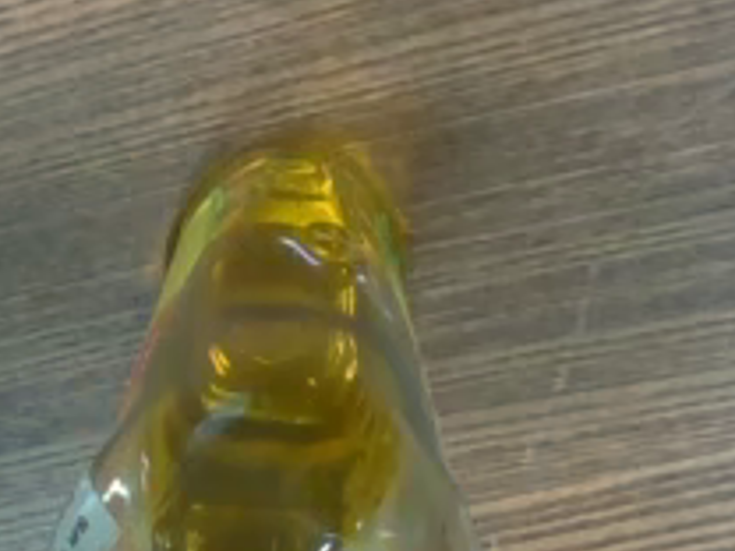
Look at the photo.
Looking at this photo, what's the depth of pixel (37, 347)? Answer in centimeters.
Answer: It's roughly 23.2 cm from the lens.
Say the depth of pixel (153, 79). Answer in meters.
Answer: 0.216 m from the camera.
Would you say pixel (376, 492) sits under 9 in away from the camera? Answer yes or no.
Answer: Yes.
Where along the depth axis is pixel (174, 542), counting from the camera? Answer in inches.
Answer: It's roughly 4.0 in from the lens.
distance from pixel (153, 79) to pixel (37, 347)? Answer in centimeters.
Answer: Just about 6.2 cm.
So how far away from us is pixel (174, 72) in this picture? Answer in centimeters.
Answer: Somewhere near 21.6 cm.
